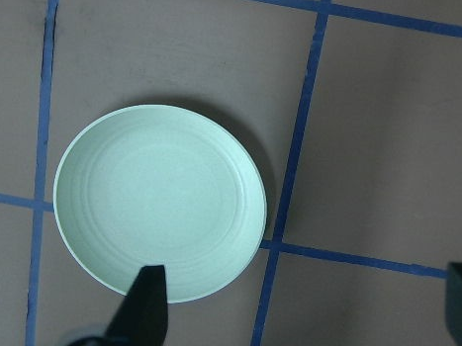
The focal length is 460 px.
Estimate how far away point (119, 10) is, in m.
0.411
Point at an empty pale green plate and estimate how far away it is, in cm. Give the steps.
Position in the image: (158, 203)
Endpoints: (53, 183), (265, 221)
Apparent size = sqrt((265 - 53)**2 + (221 - 183)**2) = 215 px
Physical size ~ 20.0 cm
Depth = focal length * physical size / apparent size = 460 * 20.0 / 215 = 42.8 cm
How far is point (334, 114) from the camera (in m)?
0.429
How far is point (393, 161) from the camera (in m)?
0.438
